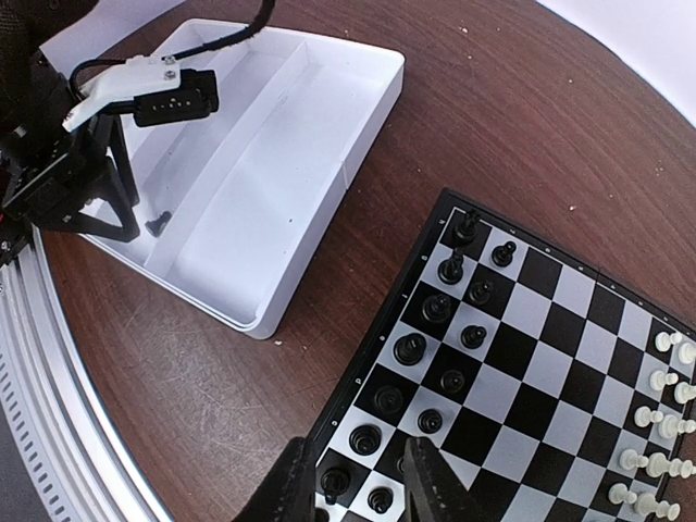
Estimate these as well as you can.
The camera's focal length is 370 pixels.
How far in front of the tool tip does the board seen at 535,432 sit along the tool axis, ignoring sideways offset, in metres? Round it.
0.08 m more.
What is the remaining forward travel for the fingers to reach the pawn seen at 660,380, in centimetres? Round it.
Around 9 cm to go.
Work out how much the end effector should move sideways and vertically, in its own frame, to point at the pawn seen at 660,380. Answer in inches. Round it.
In the gripper's frame, pointing the fingers straight at the pawn seen at 660,380 calls for a shift of 9 in to the right and 3 in down.
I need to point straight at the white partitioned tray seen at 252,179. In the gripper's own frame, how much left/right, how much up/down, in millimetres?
Shift 87 mm to the left and 28 mm up.
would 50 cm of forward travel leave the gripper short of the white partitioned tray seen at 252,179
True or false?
False.
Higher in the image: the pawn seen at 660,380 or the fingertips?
In the image, the pawn seen at 660,380 appears higher than the fingertips.
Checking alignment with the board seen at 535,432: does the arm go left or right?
Hmm, right.
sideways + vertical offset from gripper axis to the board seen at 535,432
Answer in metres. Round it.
To line the gripper up with the board seen at 535,432 in its own frame, it should move 0.12 m to the right and 0.10 m down.
